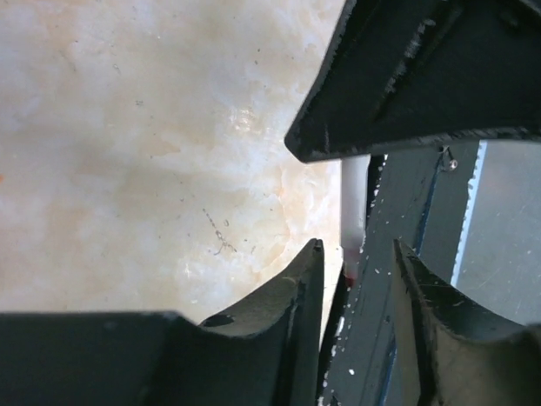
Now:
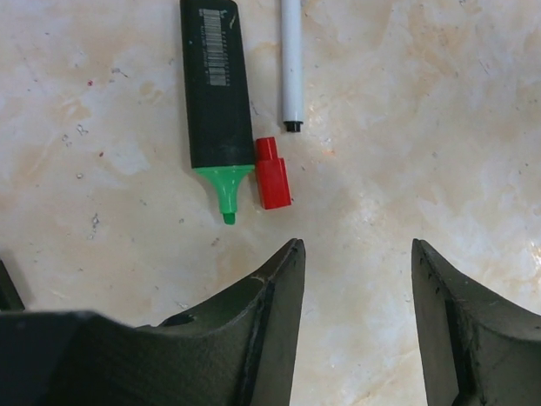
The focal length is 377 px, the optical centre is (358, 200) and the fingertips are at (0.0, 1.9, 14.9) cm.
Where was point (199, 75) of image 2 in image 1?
out of view
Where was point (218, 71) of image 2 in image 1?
out of view
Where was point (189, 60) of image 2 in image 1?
out of view
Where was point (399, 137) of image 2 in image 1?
[78, 111]
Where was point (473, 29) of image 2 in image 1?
out of view
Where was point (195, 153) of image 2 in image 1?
out of view
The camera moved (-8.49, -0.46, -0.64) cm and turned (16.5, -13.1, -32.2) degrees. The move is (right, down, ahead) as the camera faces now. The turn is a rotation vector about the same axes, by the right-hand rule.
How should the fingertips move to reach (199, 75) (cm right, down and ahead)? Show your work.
In image 1: out of view, so can't triangulate
Depth by eye ≈ 15.8 cm
Right of the camera = (x − centre x) × depth / focal length = (199 − 358) × 15.8 / 377 = -6.7 cm
Down from the camera = (y − centre y) × depth / focal length = (75 − 200) × 15.8 / 377 = -5.2 cm
From the fingertips = (right, down, depth) − fingertips = (-6.7, -5.2, 15.8) − (0.0, 1.9, 14.9) = (-6.7, -7.1, 0.9) cm
Would the fingertips close on that exact spot? no
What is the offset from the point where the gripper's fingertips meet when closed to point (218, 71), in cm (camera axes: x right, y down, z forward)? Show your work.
In image 1: out of view, so can't triangulate
Depth by eye ≈ 16.1 cm
Right of the camera = (x − centre x) × depth / focal length = (218 − 358) × 16.1 / 377 = -6.0 cm
Down from the camera = (y − centre y) × depth / focal length = (71 − 200) × 16.1 / 377 = -5.5 cm
From the fingertips = (right, down, depth) − fingertips = (-6.0, -5.5, 16.1) − (0.0, 1.9, 14.9) = (-6.0, -7.4, 1.2) cm
Would the fingertips close on that exact spot? no
